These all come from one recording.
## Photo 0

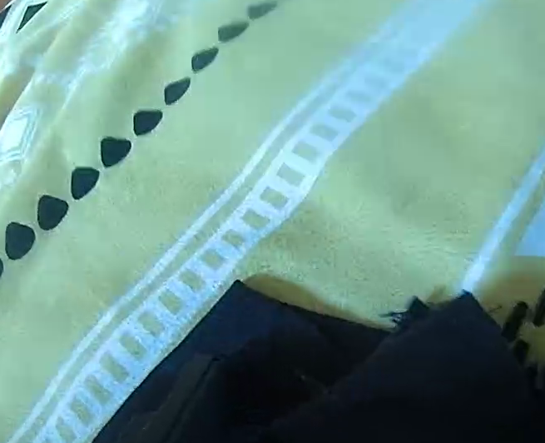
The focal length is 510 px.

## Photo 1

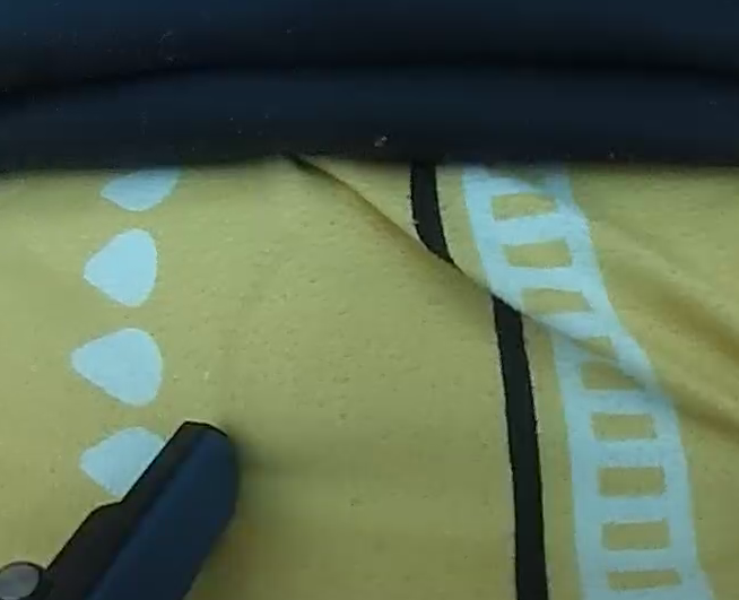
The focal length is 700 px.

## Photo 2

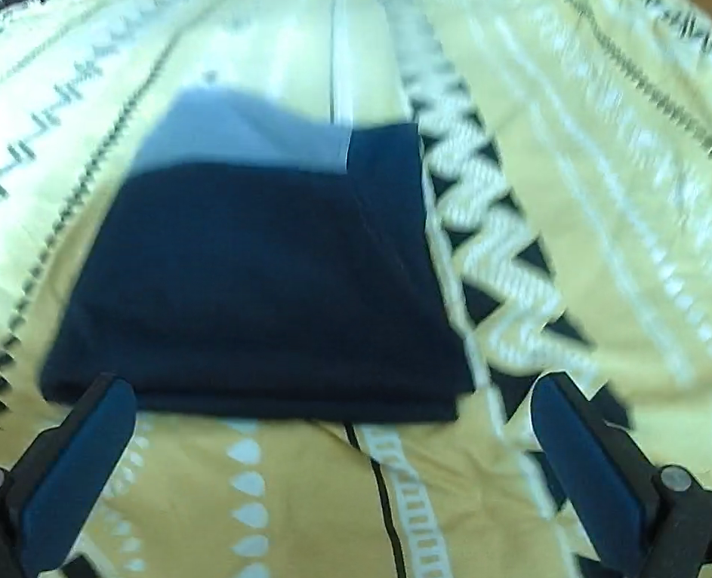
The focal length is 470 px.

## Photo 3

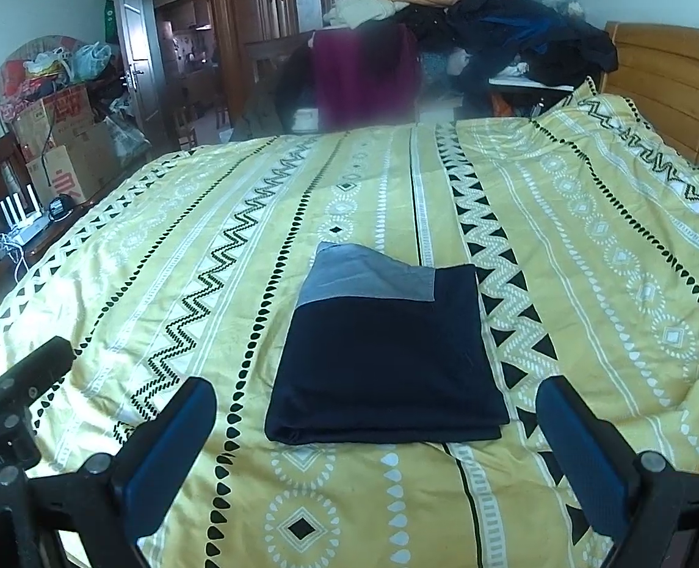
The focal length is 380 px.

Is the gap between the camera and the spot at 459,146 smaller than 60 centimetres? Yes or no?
No.
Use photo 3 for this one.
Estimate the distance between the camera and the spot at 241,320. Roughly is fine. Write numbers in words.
Fifty-six centimetres.
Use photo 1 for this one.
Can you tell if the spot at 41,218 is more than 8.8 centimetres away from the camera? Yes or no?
Yes.
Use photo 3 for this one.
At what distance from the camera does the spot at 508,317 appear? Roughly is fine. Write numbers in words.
Fifty-five centimetres.
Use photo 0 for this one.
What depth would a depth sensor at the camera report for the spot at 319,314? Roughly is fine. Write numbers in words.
Twelve centimetres.
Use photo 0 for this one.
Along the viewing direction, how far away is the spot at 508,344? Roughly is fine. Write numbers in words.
Ten centimetres.
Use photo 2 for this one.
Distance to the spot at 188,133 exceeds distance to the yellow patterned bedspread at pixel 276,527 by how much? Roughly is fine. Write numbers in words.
Nineteen centimetres.
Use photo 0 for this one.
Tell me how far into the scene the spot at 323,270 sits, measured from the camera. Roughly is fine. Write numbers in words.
Thirteen centimetres.
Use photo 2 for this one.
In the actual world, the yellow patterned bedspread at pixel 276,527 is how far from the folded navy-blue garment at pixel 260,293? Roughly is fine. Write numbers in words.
Fifteen centimetres.
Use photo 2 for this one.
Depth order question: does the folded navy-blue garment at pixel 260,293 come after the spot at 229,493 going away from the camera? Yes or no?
Yes.
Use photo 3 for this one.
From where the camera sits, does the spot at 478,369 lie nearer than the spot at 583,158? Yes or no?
Yes.
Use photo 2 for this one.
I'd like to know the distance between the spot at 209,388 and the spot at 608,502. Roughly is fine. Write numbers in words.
Twenty-four centimetres.
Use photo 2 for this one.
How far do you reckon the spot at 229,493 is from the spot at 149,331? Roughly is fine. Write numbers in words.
Eleven centimetres.
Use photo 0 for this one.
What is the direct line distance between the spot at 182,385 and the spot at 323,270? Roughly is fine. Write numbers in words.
Five centimetres.
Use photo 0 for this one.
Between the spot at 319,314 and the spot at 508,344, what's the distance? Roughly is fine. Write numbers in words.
Five centimetres.
